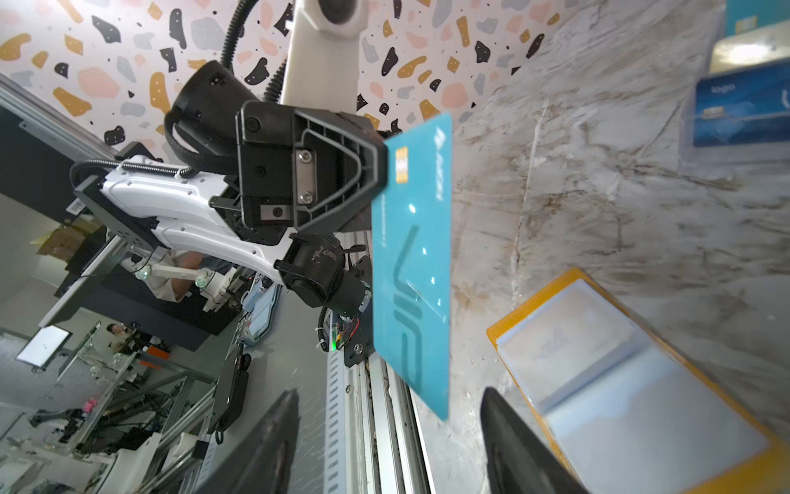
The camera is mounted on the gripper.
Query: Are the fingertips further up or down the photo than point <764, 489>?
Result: Up.
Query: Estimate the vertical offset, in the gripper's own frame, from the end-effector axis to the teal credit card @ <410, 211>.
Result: 5.3 cm up.
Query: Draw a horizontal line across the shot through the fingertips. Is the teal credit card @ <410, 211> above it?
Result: Yep.
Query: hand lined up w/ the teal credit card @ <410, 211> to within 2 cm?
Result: Nope.
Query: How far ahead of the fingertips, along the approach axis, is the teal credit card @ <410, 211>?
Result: About 3.0 cm.
